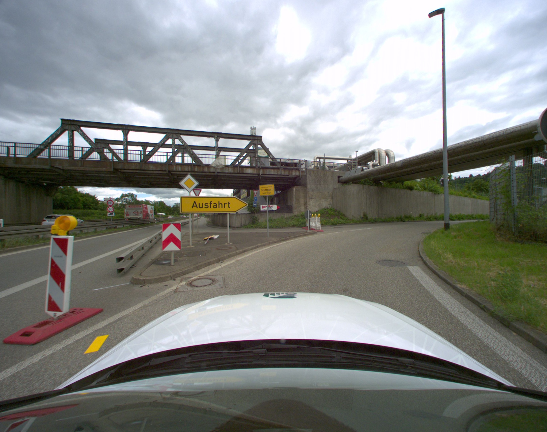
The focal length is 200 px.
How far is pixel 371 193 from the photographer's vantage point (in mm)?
23507

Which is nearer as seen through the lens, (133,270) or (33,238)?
(133,270)

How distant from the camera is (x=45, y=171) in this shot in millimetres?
20789

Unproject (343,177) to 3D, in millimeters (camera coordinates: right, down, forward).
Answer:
(8441, -4716, 26071)

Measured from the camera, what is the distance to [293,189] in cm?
2523

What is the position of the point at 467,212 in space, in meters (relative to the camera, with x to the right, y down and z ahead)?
(28.60, -0.26, 30.77)

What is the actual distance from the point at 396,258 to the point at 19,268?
1162 cm

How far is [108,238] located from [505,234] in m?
21.0

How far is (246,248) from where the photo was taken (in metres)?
8.35

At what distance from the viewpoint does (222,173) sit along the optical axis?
80.5 ft

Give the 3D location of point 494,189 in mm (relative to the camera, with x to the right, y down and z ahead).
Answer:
(7509, -863, 7082)

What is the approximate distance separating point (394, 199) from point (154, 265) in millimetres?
25960

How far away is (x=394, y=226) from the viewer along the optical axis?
16.4 meters

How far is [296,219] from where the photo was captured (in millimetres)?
22780

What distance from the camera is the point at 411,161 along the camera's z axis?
17253mm

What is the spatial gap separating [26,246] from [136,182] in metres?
17.8

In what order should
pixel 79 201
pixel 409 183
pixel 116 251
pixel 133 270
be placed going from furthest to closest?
pixel 79 201
pixel 409 183
pixel 116 251
pixel 133 270

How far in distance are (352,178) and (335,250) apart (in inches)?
712

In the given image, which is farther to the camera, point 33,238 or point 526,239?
point 33,238

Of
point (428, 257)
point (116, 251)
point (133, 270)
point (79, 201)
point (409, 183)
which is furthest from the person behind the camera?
point (79, 201)

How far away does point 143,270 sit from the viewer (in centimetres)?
533

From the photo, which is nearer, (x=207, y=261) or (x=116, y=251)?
(x=207, y=261)

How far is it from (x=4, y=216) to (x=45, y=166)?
603 centimetres
